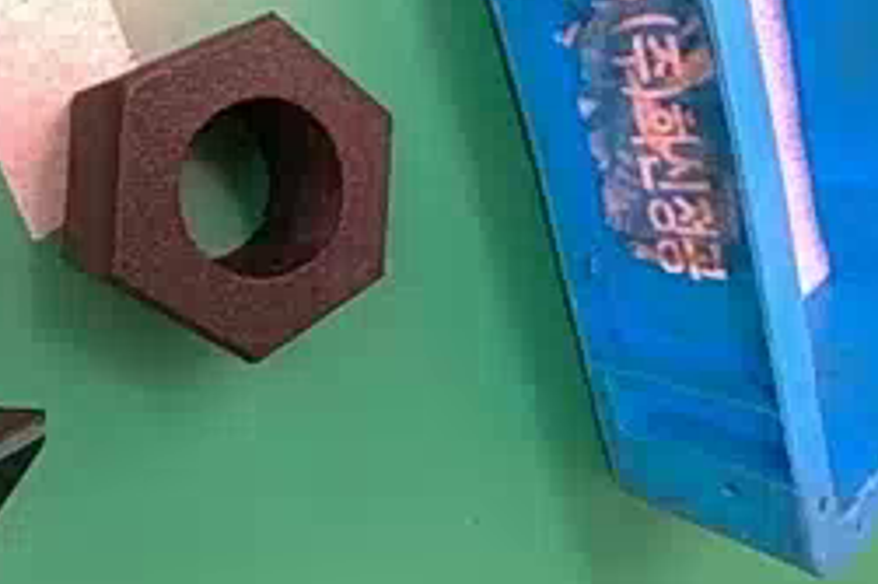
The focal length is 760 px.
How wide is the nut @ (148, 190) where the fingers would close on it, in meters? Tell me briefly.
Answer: The width across the nut @ (148, 190) works out to 0.097 m.
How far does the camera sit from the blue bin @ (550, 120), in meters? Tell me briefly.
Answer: The distance between the lens and the blue bin @ (550, 120) is 0.317 m.
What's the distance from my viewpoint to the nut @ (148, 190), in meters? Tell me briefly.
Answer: The z-distance from the camera to the nut @ (148, 190) is 0.191 m.
